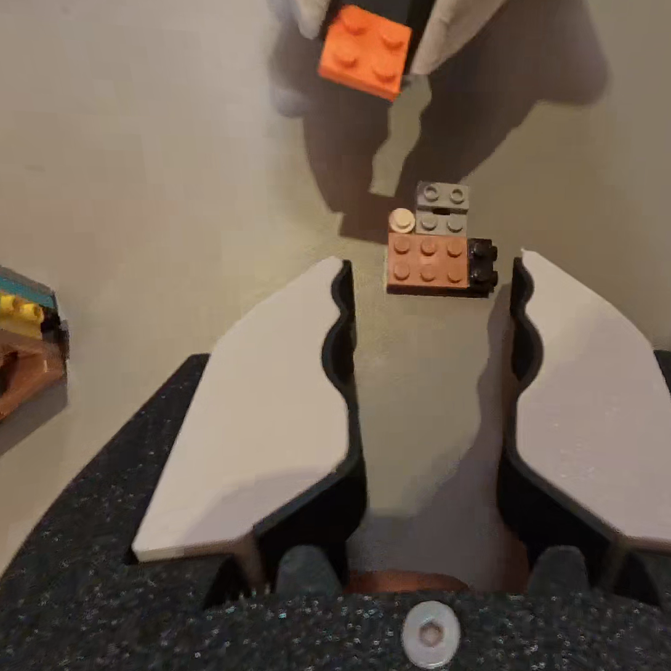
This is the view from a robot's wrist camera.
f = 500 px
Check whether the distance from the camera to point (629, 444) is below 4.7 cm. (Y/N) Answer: N.
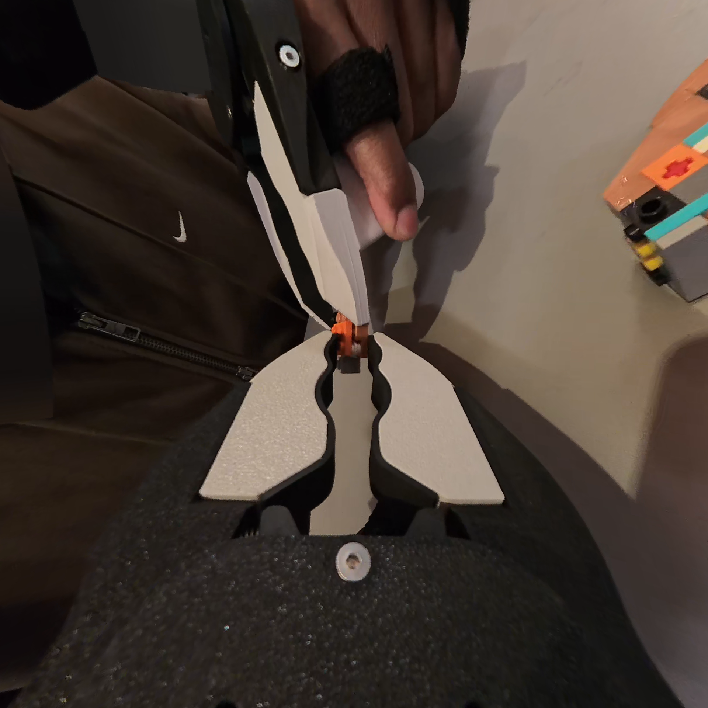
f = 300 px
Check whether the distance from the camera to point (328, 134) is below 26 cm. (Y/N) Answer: Y.
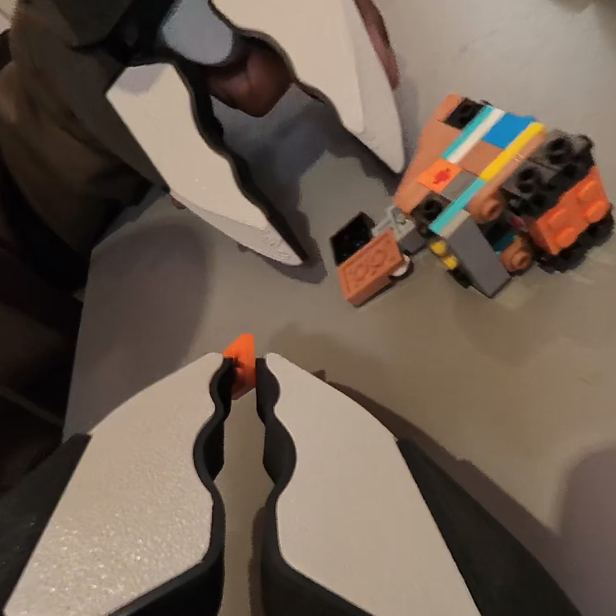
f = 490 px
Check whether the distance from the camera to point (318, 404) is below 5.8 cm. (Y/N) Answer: N.
